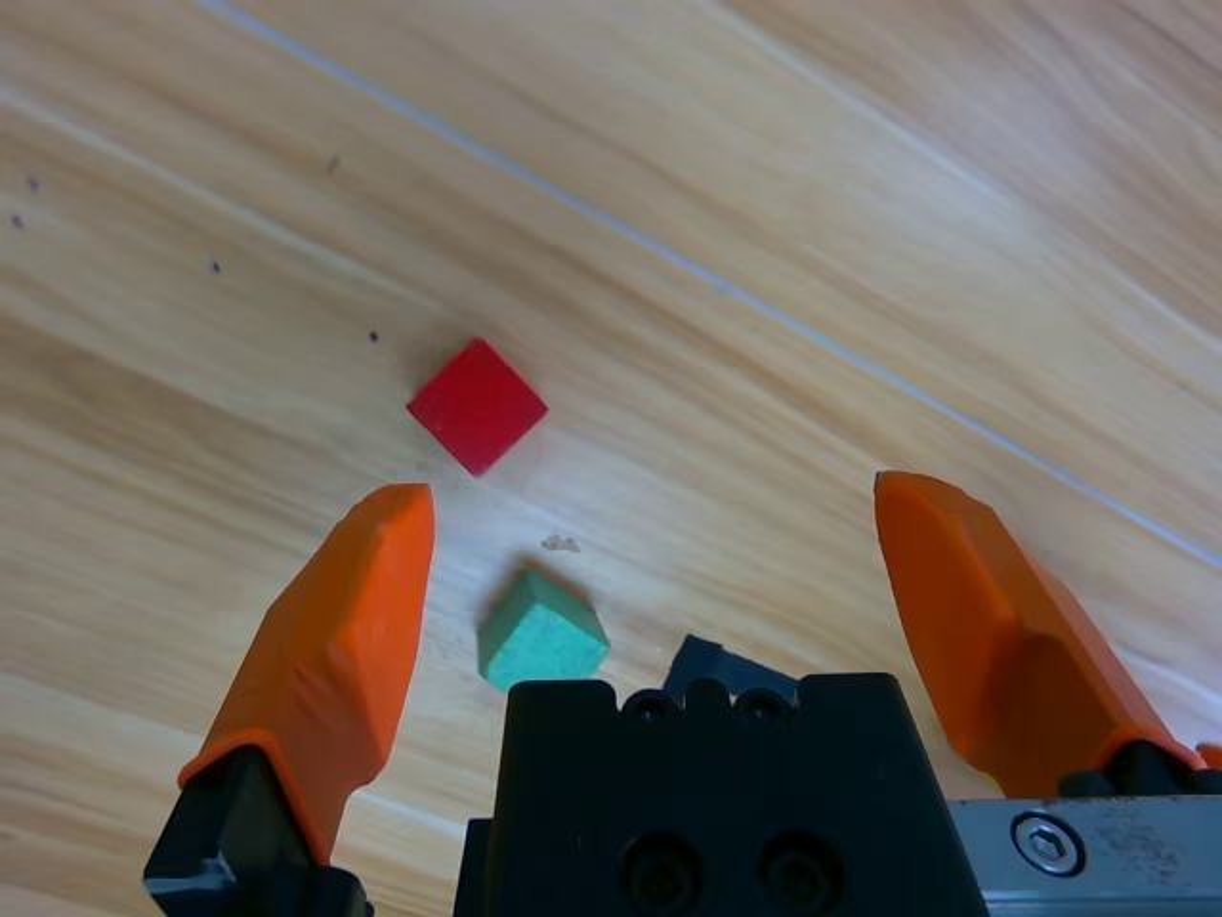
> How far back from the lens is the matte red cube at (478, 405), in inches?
That's 11.4 in.
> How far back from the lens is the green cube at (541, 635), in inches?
That's 12.2 in.
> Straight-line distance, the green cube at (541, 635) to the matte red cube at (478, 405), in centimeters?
That's roughly 9.8 cm.
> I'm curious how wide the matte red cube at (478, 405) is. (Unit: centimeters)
Maybe 4.0 cm.
